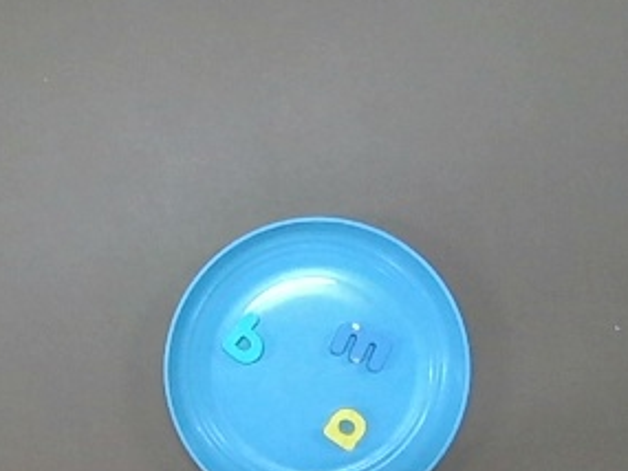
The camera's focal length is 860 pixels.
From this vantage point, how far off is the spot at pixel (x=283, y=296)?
56.9 centimetres

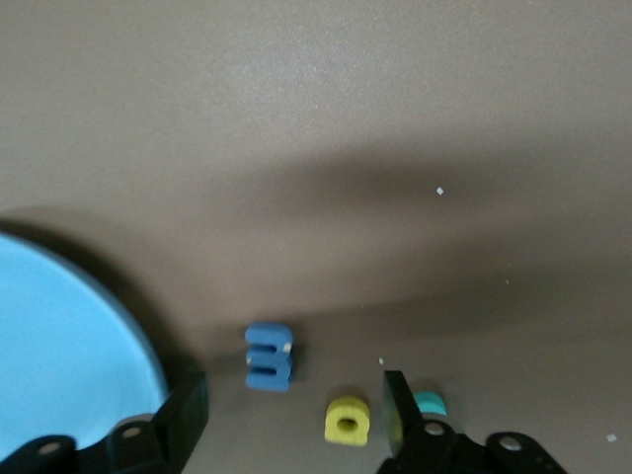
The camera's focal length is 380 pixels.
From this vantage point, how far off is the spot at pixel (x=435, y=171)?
17.2 centimetres

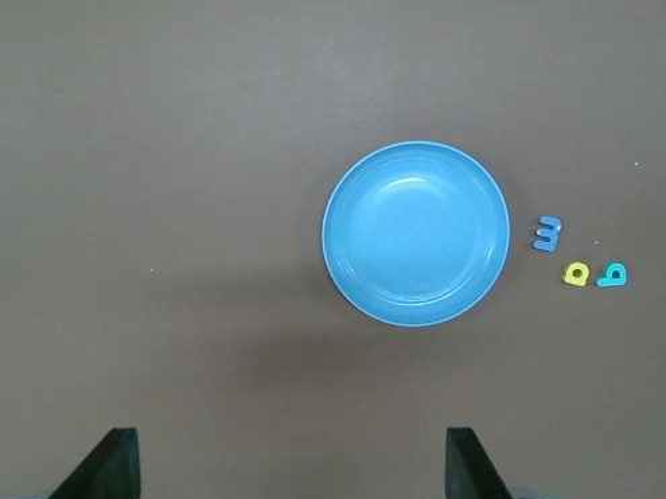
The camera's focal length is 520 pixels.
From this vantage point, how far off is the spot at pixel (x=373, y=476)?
62.0 centimetres

